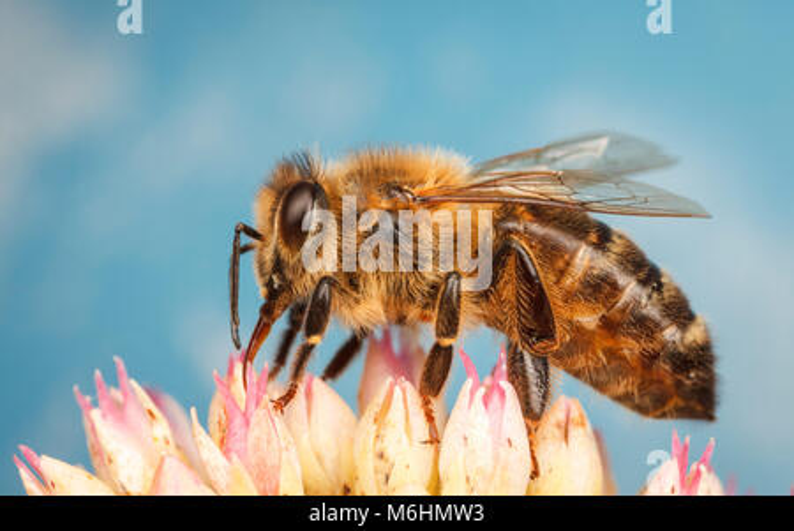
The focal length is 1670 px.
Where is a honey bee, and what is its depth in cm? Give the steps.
Position in the image: (533, 270)
Edge pixels: (237, 231), (703, 320)
Apparent size = sqrt((703 - 237)^2 + (320 - 231)^2) = 474 px
Real size: about 1.3 cm
Depth = focal length * real size / apparent size = 1670 * 1.3 / 474 = 4.6 cm
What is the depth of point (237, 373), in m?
0.04
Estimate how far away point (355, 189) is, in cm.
4.6
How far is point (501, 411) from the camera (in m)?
0.04
